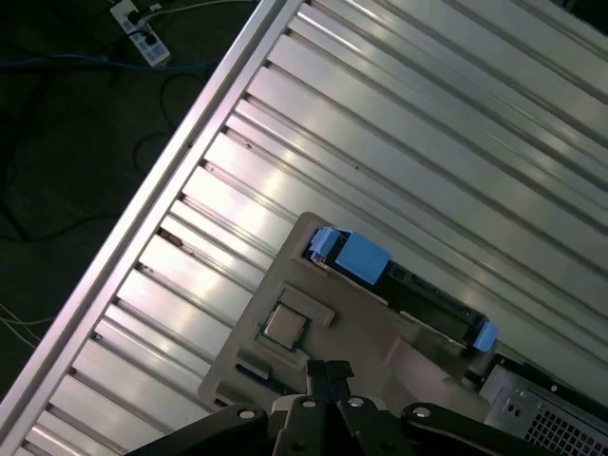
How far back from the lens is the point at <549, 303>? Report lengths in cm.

It's 38.1 centimetres away.

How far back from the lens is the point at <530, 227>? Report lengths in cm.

It's 38.3 centimetres away.

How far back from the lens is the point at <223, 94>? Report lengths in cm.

It's 38.6 centimetres away.

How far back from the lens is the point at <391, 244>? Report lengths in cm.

It's 37.8 centimetres away.

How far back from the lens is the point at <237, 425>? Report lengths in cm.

It's 10.3 centimetres away.

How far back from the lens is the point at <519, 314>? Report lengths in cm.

It's 37.9 centimetres away.

